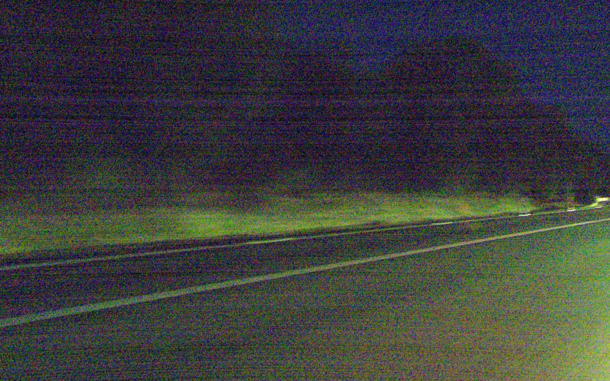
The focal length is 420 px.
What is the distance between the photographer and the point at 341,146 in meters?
24.0

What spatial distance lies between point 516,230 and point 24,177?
16771mm

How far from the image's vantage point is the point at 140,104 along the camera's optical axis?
14136mm

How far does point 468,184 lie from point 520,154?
376 inches

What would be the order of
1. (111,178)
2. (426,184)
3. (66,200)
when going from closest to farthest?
(66,200)
(111,178)
(426,184)

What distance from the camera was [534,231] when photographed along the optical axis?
15.5 metres

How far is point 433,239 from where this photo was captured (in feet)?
41.7

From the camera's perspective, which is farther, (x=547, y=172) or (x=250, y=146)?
(x=547, y=172)

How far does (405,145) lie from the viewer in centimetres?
2893

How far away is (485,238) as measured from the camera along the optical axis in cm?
1302

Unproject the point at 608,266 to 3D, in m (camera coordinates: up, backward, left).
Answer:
(-1.43, -8.65, -5.91)

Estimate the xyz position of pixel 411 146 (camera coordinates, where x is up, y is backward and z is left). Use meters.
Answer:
(2.84, -28.71, -7.04)

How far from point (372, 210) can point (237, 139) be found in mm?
7909

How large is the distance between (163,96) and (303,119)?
39.9ft

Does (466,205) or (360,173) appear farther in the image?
(466,205)

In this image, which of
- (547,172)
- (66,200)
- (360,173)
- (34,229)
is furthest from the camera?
(547,172)

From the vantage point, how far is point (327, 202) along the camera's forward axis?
69.0ft

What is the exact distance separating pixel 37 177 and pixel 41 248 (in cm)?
355

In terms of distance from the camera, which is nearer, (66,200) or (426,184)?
(66,200)

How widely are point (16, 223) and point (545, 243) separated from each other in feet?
47.4

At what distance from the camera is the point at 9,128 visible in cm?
1230

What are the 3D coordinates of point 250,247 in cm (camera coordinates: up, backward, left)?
(-136, -1048, 135)

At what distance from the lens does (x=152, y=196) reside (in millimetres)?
14977
